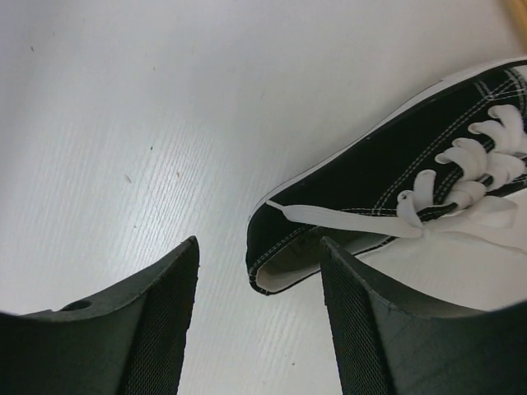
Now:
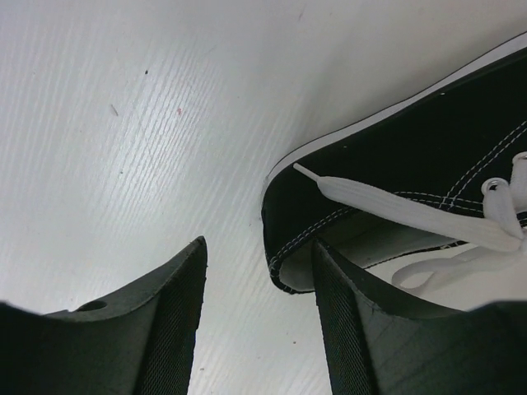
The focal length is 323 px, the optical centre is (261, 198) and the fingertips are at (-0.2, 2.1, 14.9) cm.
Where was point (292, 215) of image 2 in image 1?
[264, 240]
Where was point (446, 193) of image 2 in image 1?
[374, 206]
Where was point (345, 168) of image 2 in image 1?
[302, 198]
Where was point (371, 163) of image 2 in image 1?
[319, 194]
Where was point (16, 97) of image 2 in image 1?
[54, 177]
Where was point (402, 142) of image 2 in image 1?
[339, 176]
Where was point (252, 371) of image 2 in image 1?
out of view
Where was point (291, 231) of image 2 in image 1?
[264, 248]
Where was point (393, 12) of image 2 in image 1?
[327, 87]
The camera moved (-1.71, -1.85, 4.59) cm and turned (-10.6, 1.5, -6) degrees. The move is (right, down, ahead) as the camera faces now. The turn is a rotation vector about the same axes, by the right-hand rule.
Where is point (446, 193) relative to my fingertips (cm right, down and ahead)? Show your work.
In image 1: (374, 206)
Lens distortion: small
With the camera's turn undone = (374, 206) rotated by (10.6, -1.5, 6) degrees = (367, 158)
Parallax in x = 367 - 446 = -79 px
Pixels from centre = 367 - 261 = 106 px
Depth = (focal length * move right - pixels from centre * move ahead) / parallax = (323 * (-1.71) - 106 * 4.59) / (-79) = (-552.33 - 486.54) / (-79) = -1038.87 / (-79) = 13.2 cm
Right of the camera = (x - centre x) * depth / focal length = (446 - 261) * 13.2 / 323 = 7.6 cm
Down from the camera = (y - centre y) * depth / focal length = (193 - 198) * 13.2 / 323 = -0.2 cm
Offset = (right, down, depth) - fingertips = (7.6, -0.2, 13.2) - (-0.2, 2.1, 14.9) = (7.8, -2.3, -1.7) cm
Would the fingertips close on that exact spot? no
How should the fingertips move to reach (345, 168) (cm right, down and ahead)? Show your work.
In image 1: (302, 198)
Lens distortion: small
With the camera's turn undone = (302, 198) rotated by (10.6, -1.5, 6) degrees = (297, 142)
Parallax in x = 297 - 345 = -48 px
Pixels from centre = 297 - 261 = 36 px
Depth = (focal length * move right - pixels from centre * move ahead) / parallax = (323 * (-1.71) - 36 * 4.59) / (-48) = (-552.33 - 165.24) / (-48) = -717.57 / (-48) = 14.9 cm
Right of the camera = (x - centre x) * depth / focal length = (345 - 261) * 14.9 / 323 = 3.9 cm
Down from the camera = (y - centre y) * depth / focal length = (168 - 198) * 14.9 / 323 = -1.4 cm
Offset = (right, down, depth) - fingertips = (3.9, -1.4, 14.9) - (-0.2, 2.1, 14.9) = (4.1, -3.5, 0.0) cm
Would the fingertips close on that exact spot? no
